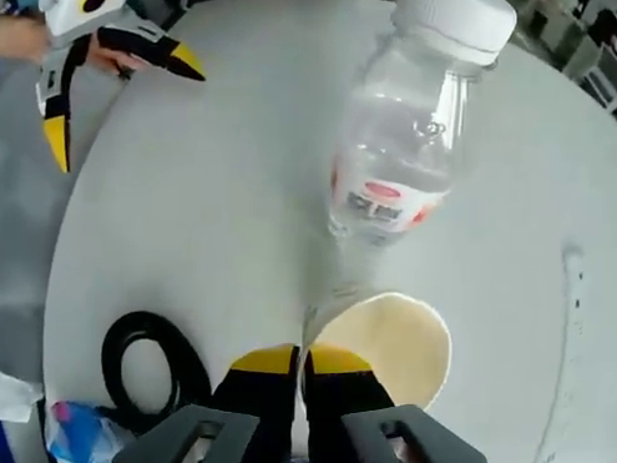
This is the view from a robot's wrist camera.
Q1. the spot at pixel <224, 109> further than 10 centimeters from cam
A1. yep

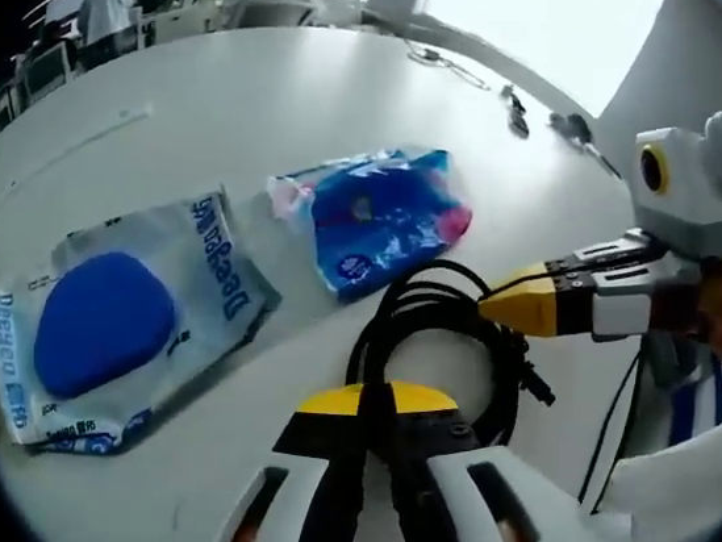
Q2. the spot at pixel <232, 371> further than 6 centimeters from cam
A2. yep

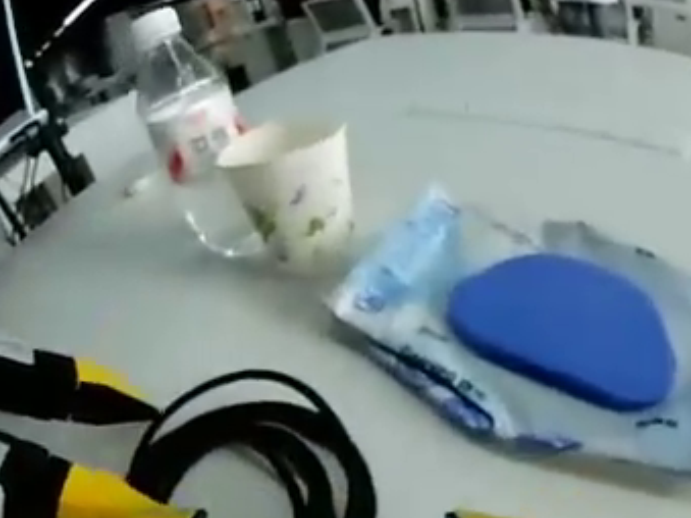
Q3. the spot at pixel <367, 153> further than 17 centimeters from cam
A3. yep

